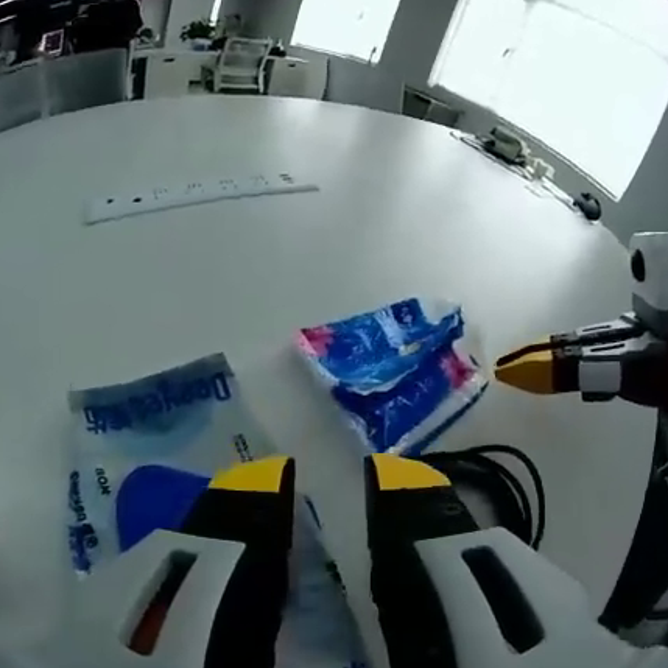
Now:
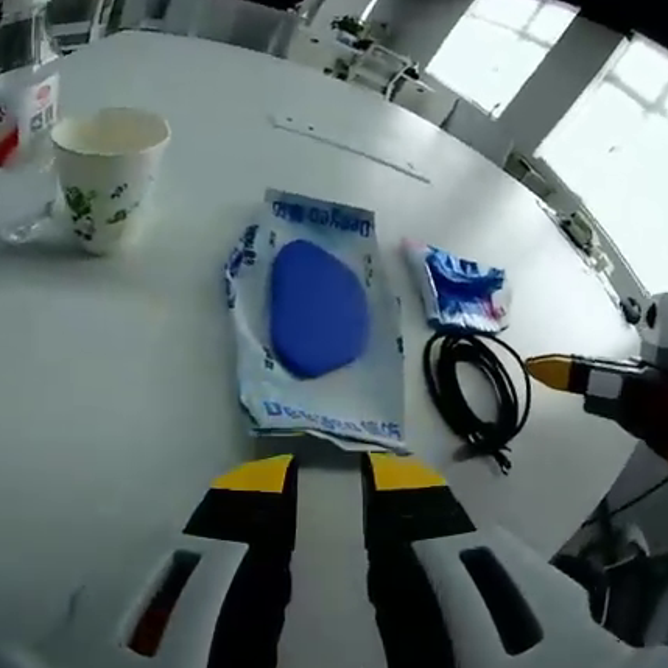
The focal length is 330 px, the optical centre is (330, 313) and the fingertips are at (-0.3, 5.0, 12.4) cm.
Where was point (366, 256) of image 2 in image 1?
[237, 436]
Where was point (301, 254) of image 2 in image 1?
[143, 499]
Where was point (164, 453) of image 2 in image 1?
out of view
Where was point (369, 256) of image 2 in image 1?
[241, 435]
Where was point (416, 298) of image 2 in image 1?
[339, 439]
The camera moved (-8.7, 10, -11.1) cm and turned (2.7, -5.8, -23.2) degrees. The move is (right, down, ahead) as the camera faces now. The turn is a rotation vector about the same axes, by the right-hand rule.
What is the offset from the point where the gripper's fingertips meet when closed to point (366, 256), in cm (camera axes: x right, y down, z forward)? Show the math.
Match in image 1: (237, 436)
Lens distortion: small
With the camera's turn undone = (237, 436) rotated by (-2.7, 5.8, 23.2) degrees = (227, 410)
Shift in y = 410 - 256 = 154 px
Pixels from centre = 410 - 313 = 97 px
Depth = (focal length * move down - pixels from centre * move ahead) / shift = (330 * 10 - 97 * (-11.1)) / 154 = (3300 - (-1076.7)) / 154 = 4376.7 / 154 = 28.4 cm
Right of the camera = (x - centre x) * depth / focal length = (366 - 330) * 28.4 / 330 = 3.1 cm
Down from the camera = (y - centre y) * depth / focal length = (256 - 313) * 28.4 / 330 = -4.9 cm
Offset = (right, down, depth) - fingertips = (3.1, -4.9, 28.4) - (-0.3, 5.0, 12.4) = (3.4, -9.9, 16.0) cm
Would the fingertips close on that exact spot? no
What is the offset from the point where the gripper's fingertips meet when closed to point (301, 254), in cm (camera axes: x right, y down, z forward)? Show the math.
Match in image 1: (143, 499)
Lens distortion: too large to triangulate
Depth ≈ 24.1 cm
Right of the camera = (x - centre x) * depth / focal length = (301 - 330) * 24.1 / 330 = -2.1 cm
Down from the camera = (y - centre y) * depth / focal length = (254 - 313) * 24.1 / 330 = -4.3 cm
Offset = (right, down, depth) - fingertips = (-2.1, -4.3, 24.1) - (-0.3, 5.0, 12.4) = (-1.8, -9.3, 11.7) cm
Would the fingertips close on that exact spot? no
